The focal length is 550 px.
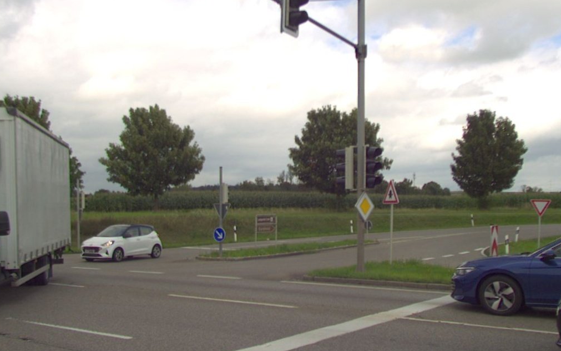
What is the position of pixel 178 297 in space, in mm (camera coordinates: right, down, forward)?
(-2090, 2441, 11236)

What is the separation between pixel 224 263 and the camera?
72.2ft

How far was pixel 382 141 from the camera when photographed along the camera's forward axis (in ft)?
178

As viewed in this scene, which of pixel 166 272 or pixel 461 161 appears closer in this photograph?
pixel 166 272

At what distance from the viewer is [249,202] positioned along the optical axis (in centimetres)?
6303

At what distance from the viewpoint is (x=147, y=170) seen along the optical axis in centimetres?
4687

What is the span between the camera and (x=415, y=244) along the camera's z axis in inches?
1376

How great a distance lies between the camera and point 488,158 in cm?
5918

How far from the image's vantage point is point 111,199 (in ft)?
191

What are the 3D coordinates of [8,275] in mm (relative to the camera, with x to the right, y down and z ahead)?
(-5743, 2050, 11436)

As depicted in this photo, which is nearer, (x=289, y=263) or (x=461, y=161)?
(x=289, y=263)

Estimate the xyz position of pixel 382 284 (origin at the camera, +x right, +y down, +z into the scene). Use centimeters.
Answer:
(250, 259, 1349)

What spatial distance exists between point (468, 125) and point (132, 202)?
3712cm

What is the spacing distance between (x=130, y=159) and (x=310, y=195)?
27096 millimetres

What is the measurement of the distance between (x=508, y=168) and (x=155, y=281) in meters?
54.6

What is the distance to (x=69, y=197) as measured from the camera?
15504 millimetres

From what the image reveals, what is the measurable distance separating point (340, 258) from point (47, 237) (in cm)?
1449

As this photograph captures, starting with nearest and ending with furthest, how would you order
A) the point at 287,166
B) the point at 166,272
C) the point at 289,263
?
the point at 166,272
the point at 289,263
the point at 287,166

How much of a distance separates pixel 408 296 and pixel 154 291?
554 cm

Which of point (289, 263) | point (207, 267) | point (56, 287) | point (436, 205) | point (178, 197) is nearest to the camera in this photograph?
point (56, 287)

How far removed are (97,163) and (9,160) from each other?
37849 millimetres

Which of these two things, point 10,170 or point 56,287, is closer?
point 10,170

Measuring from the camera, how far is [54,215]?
535 inches
